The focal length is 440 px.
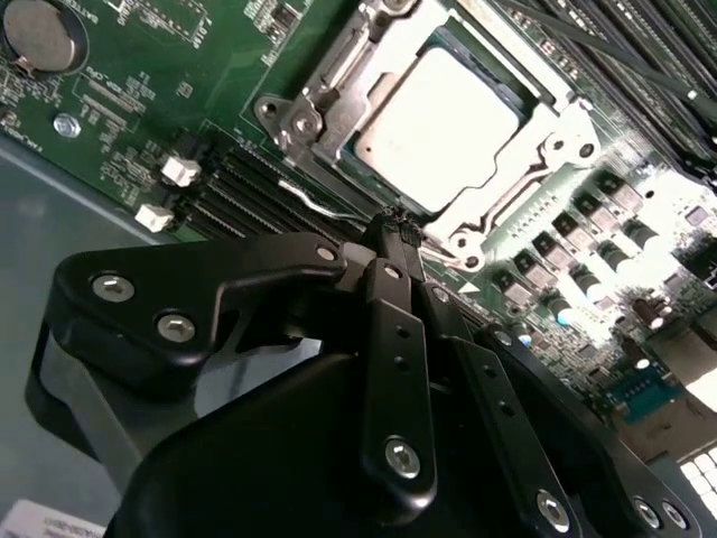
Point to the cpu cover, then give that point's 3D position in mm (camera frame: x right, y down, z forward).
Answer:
(326, 94), at (-10, -54, 139)

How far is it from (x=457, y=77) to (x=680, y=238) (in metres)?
0.111

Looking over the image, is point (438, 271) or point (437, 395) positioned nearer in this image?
point (437, 395)

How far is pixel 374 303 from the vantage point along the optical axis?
0.100m

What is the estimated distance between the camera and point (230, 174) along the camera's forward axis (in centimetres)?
15.4

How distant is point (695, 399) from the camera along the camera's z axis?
18.8 centimetres

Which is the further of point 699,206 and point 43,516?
point 699,206

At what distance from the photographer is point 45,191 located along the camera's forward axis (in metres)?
0.154

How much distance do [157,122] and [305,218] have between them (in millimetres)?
59

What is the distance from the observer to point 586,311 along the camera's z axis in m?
0.187

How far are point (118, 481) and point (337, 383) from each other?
0.037 meters

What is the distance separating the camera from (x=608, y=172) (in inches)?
6.17

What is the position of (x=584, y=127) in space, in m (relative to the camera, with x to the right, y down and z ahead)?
(0.076, -0.046, 0.146)

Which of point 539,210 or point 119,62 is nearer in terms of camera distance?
point 119,62

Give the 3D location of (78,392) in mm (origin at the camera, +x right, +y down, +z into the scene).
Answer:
(-45, 20, 71)

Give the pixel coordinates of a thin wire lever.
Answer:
[299,193]

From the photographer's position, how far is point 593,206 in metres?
0.159

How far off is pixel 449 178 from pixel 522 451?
3.87 inches

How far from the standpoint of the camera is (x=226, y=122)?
0.149m
